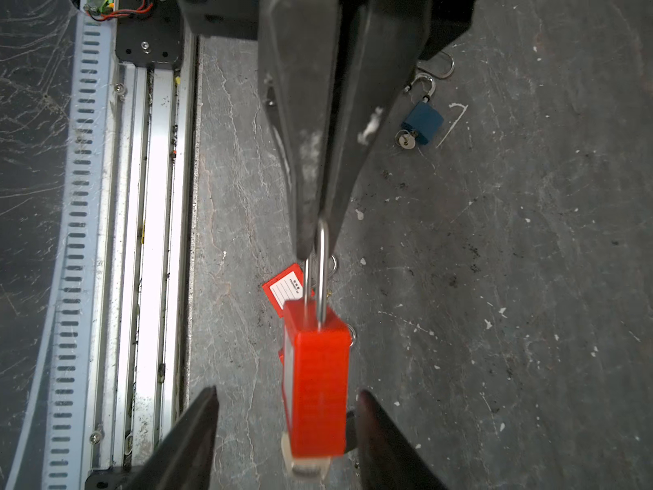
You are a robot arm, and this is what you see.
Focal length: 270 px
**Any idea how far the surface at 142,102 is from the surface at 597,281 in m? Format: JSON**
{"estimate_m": 0.592}

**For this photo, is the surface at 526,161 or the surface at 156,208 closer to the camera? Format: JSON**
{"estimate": "surface at 156,208"}

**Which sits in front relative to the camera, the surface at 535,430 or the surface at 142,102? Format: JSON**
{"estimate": "surface at 142,102"}

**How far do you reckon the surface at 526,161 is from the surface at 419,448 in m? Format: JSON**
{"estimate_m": 0.356}

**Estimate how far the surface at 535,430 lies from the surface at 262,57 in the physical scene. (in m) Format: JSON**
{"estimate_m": 0.468}

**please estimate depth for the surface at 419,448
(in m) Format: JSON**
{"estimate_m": 0.334}

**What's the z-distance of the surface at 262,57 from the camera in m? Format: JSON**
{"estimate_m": 0.086}

